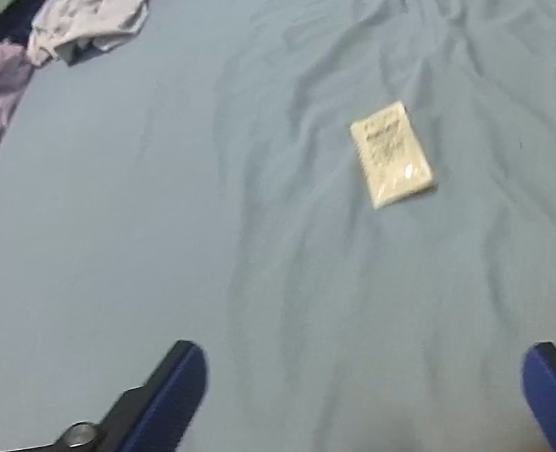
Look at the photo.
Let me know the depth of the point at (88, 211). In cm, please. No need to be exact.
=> 40 cm
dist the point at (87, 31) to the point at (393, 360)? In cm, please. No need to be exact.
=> 63 cm
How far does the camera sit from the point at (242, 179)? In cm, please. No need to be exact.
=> 35 cm
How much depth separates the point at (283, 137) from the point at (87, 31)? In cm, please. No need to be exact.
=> 21 cm
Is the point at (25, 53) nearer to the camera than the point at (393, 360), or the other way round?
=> The point at (393, 360)
